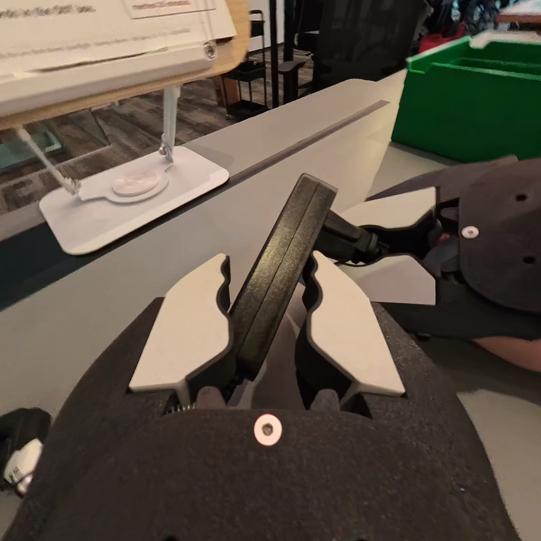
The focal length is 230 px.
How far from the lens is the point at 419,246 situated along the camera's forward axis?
0.140 metres

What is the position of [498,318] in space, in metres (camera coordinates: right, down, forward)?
(0.094, 0.020, 0.093)

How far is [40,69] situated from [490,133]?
464 mm

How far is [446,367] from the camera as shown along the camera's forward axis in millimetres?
164

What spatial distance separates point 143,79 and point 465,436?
11.52 inches

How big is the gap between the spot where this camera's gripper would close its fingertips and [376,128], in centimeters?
42.9

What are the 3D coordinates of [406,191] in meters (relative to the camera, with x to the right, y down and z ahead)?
(0.082, -0.048, 0.137)

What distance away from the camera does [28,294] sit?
22.1 cm

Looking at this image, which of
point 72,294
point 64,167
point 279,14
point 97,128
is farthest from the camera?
point 279,14

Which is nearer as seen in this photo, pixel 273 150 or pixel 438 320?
pixel 438 320

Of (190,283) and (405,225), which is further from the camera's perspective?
(405,225)

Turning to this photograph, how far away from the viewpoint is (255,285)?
0.113 meters

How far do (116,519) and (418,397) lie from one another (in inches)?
2.71

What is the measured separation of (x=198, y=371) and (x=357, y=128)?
0.504 metres

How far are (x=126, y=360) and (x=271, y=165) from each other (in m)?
0.349

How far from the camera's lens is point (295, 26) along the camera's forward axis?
83.99 inches

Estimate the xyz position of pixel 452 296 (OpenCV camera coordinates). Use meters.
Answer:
(0.084, 0.012, 0.105)

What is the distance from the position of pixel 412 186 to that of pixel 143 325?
158 millimetres

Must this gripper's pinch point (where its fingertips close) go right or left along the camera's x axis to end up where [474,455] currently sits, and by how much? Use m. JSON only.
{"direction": "right", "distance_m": 0.045}

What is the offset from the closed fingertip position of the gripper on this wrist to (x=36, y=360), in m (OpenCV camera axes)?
(-0.185, 0.080, 0.036)

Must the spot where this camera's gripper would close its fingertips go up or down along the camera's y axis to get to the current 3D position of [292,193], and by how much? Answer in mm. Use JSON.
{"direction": "up", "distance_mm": 35}

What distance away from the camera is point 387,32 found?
109.3 cm

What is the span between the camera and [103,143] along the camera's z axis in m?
2.184

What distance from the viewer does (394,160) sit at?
0.347m

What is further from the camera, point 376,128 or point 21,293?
point 376,128

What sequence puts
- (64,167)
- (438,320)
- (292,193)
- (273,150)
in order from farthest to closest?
(64,167) > (273,150) > (292,193) > (438,320)

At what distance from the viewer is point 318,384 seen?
7.2cm
